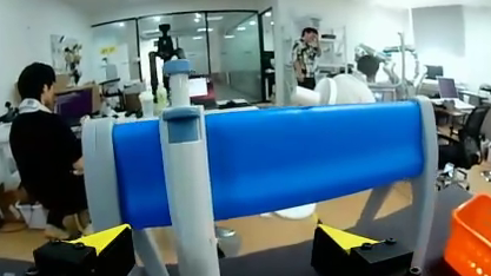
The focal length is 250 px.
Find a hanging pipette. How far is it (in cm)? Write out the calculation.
Location: (187, 209)
Opposite edges: (169, 214), (213, 210)
Apparent size = √((213 − 169)² + (214 − 210)²) = 44 px
Real size ≈ 2.4 cm
Depth = focal length × real size ÷ apparent size = 250 × 2.4 ÷ 44 = 13.6 cm
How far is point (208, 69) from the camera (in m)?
5.632
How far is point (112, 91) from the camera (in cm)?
353.1
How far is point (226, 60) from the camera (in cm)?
565.3
